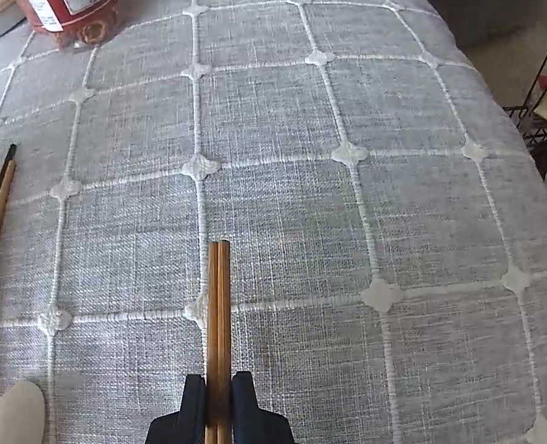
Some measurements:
In the actual world, the grey quilted tablecloth located at [338, 203] is how far from pixel [145, 294] in cm? Number only.
9.3
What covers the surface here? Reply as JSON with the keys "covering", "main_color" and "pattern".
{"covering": "cloth", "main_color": "grey", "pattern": "white grid lines with small white patches where they cross"}
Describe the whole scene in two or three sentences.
A dark gripper at the bottom of the view holds two thin brown wooden sticks side by side over a grey cloth with a raised white grid pattern. At the left edge are part of another thin stick and a pale rounded object, and the bottom of a reddish container with a white label shows at the top left. Past the edge of the cloth on the right, the background is darker.
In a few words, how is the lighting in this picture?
Soft, fairly even light
